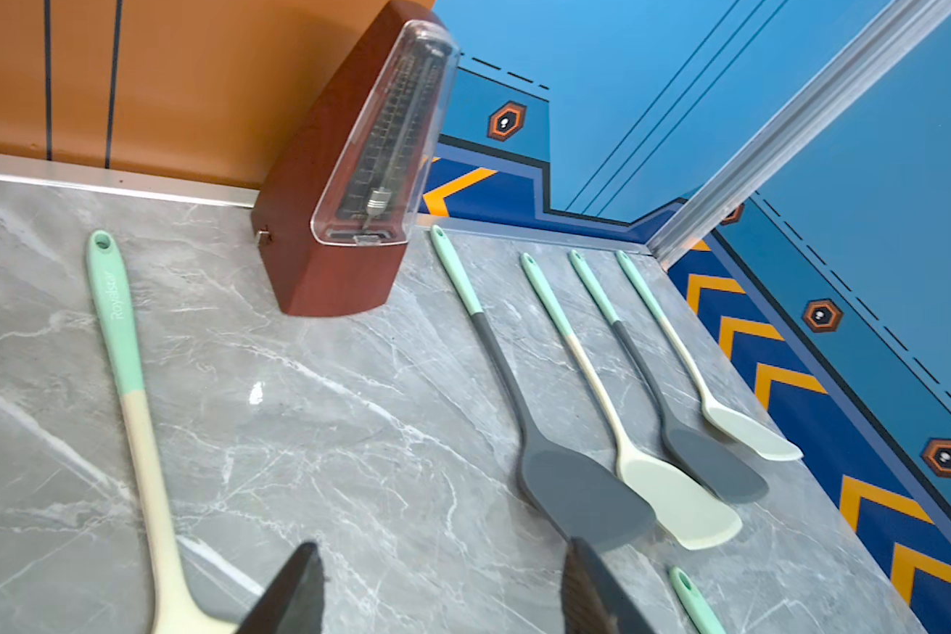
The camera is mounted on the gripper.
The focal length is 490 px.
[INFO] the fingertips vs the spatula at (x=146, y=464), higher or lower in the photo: lower
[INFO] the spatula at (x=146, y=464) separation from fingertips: 9 inches
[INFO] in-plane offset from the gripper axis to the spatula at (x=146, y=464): left 6 inches; down 4 inches
